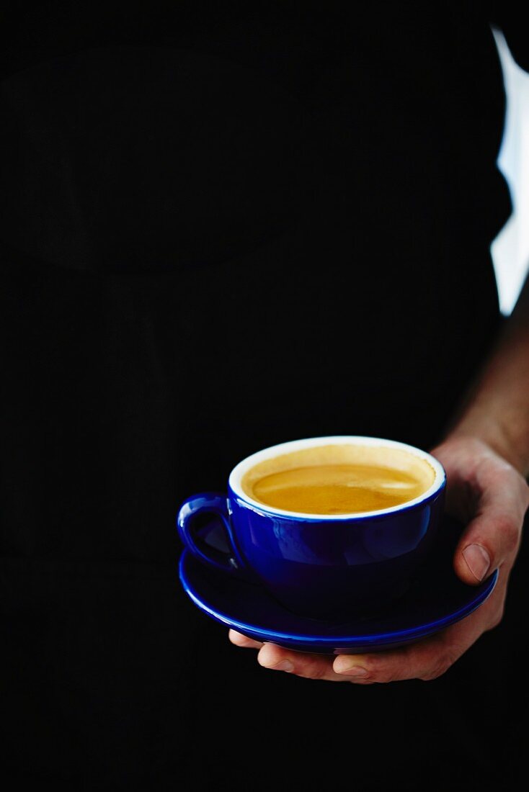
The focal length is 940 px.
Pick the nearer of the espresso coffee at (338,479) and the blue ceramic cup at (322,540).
The blue ceramic cup
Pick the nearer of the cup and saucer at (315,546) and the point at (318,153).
The cup and saucer at (315,546)
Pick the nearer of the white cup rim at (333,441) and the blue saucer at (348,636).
The blue saucer
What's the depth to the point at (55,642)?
51.2 centimetres
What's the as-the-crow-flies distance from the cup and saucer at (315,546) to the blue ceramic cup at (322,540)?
0.5 centimetres
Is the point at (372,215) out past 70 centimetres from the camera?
No
